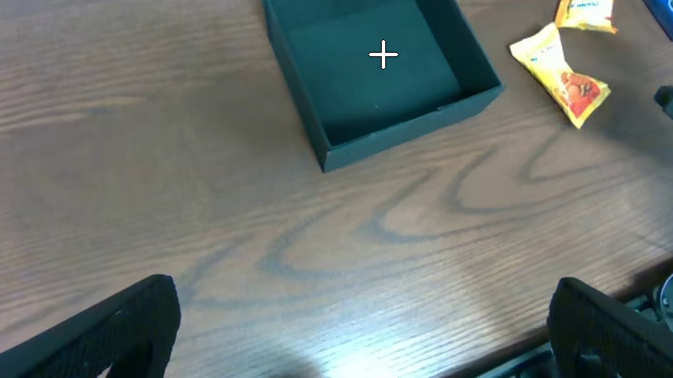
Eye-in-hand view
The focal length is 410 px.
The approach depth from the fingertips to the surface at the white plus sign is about 43.1 cm.
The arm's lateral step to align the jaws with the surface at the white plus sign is 2.7 cm to the right.
